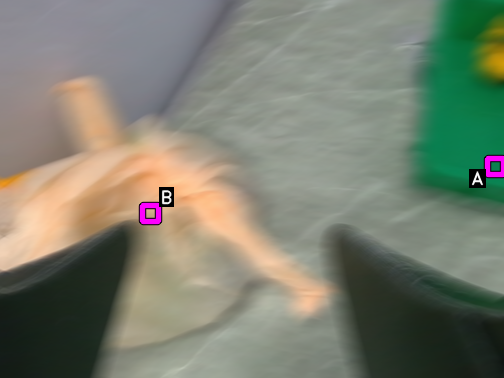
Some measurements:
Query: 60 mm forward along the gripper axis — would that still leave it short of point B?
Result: yes
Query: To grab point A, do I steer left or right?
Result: right
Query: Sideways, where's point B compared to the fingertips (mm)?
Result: left 77
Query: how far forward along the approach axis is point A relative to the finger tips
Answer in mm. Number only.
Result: 186
